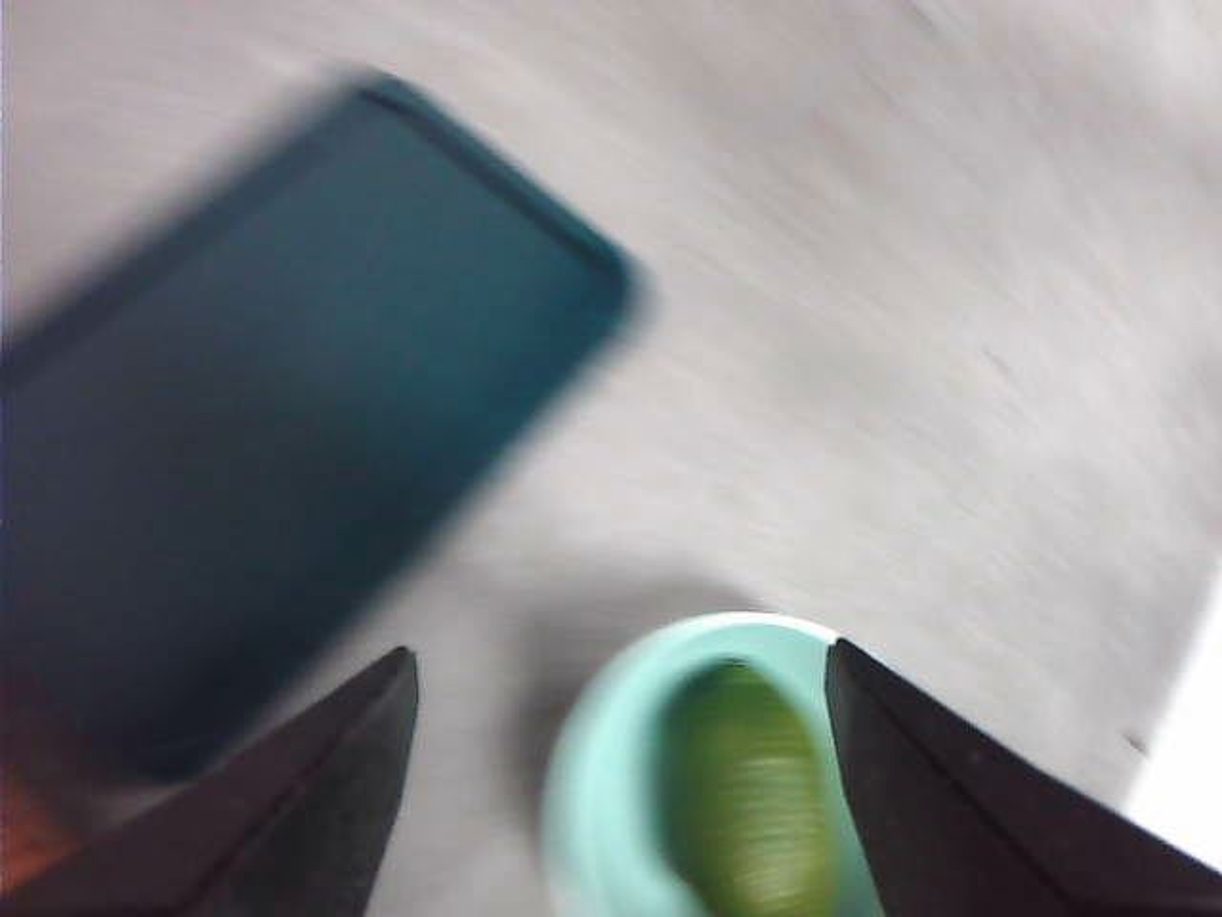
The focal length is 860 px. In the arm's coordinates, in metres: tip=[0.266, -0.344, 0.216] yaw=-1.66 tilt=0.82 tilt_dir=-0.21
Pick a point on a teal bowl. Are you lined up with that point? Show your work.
Teal bowl: pixel (604, 858)
Where the gripper would land, going straight down: (562, 793)
Error right in the image: about 0.015 m
Error up in the image: about -0.021 m
Image right, in the arm's axes = (cos(yaw), sin(yaw)) = (cos(-1.66), sin(-1.66)) = (-0.089, -0.996)
Image up, in the arm's axes = (-sin(yaw), cos(yaw)) = (0.996, -0.089)
Move = error right * image right + error up * image up = 0.015 * (-0.089, -0.996) + (-0.021) * (0.996, -0.089) = (-0.022, -0.013) m
Goal = tip + move = (0.266, -0.344) + (-0.022, -0.013) = (0.244, -0.357) m
Distance to move = sqrt((-0.022)^2 + (-0.013)^2) = 0.026 m
Lined up (within 0.02 m)? 0.026 >= 0.02, so no
